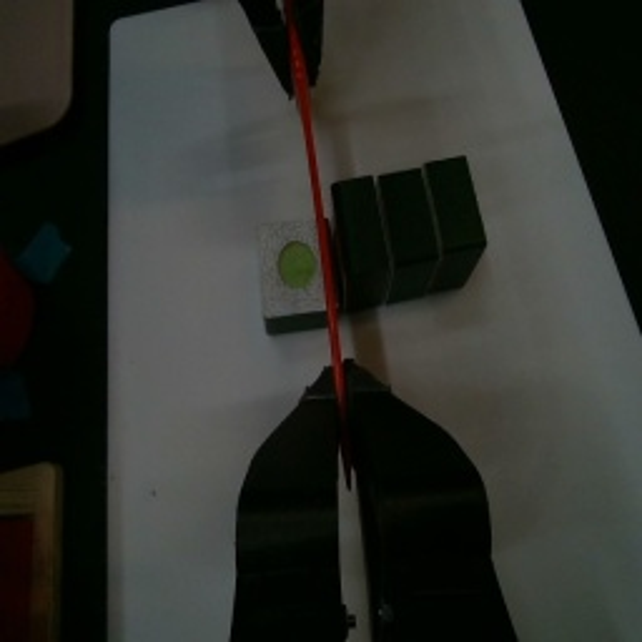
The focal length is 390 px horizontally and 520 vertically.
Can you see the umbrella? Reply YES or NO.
NO
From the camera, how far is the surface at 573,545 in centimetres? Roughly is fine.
Roughly 18 centimetres.
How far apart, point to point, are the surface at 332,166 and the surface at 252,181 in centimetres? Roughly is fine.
The distance is about 5 centimetres.
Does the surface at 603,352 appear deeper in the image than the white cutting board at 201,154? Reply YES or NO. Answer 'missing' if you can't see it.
NO
